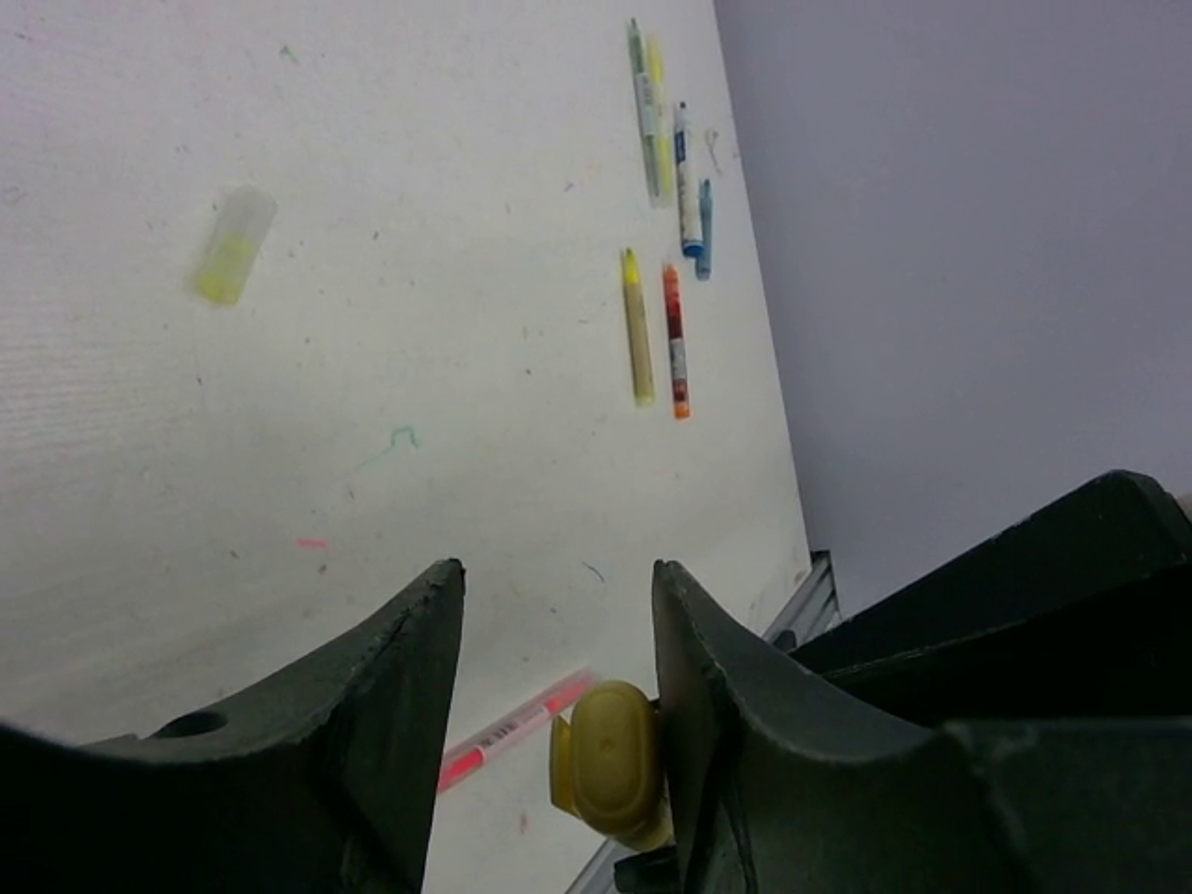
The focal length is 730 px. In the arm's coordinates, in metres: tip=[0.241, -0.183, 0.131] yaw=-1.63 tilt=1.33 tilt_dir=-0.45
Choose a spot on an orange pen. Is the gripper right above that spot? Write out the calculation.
Orange pen: at (667, 270)
Going straight down, the gripper lands at: (208, 599)
Error right in the image ≈ 0.315 m
Error up in the image ≈ 0.263 m
Image right, in the arm's axes = (cos(yaw), sin(yaw)) = (cos(-1.63), sin(-1.63)) = (-0.059, -0.998)
Image up, in the arm's axes = (-sin(yaw), cos(yaw)) = (0.998, -0.059)
Move = error right × image right + error up × image up = 0.315 × (-0.059, -0.998) + 0.263 × (0.998, -0.059) = (0.244, -0.330) m
Target = tip + move = (0.241, -0.183) + (0.244, -0.330) = (0.485, -0.513) m
Length of the move = √(0.244² + (-0.330)²) = 0.410 m
Lined up (within 0.02 m)? 0.410 ≥ 0.02, so no
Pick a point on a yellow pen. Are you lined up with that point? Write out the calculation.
Yellow pen: at (636, 308)
Going straight down, the gripper lands at: (208, 599)
Error right in the image ≈ 0.260 m
Error up in the image ≈ 0.208 m
Image right, in the arm's axes = (cos(yaw), sin(yaw)) = (cos(-1.63), sin(-1.63)) = (-0.059, -0.998)
Image up, in the arm's axes = (-sin(yaw), cos(yaw)) = (0.998, -0.059)
Move = error right × image right + error up × image up = 0.260 × (-0.059, -0.998) + 0.208 × (0.998, -0.059) = (0.192, -0.272) m
Target = tip + move = (0.241, -0.183) + (0.192, -0.272) = (0.433, -0.455) m
Length of the move = √(0.192² + (-0.272)²) = 0.333 m
Lined up (within 0.02 m)? 0.333 ≥ 0.02, so no
